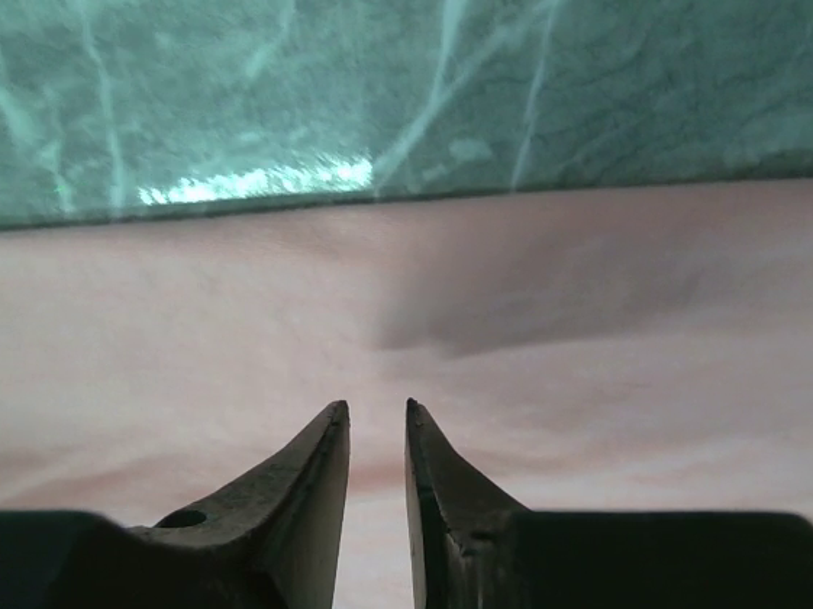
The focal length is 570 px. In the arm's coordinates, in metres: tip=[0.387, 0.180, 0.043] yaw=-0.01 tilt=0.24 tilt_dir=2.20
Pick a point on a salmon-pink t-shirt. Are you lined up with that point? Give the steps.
Salmon-pink t-shirt: at (138, 348)
Where the gripper would land: (391, 351)
Error right in the picture: about -0.083 m
Error up in the picture: about -0.007 m
Picture right, in the arm's axes = (cos(yaw), sin(yaw)) = (cos(-0.01), sin(-0.01)) = (1.000, -0.010)
Picture up, in the arm's axes = (-sin(yaw), cos(yaw)) = (0.010, 1.000)
Move = error right * picture right + error up * picture up = -0.083 * (1.000, -0.010) + (-0.007) * (0.010, 1.000) = (-0.083, -0.006) m
Goal = tip + move = (0.387, 0.180) + (-0.083, -0.006) = (0.304, 0.174) m
Distance to move = sqrt((-0.083)^2 + (-0.006)^2) = 0.083 m
Lined up (within 0.02 m)? 0.083 >= 0.02, so no
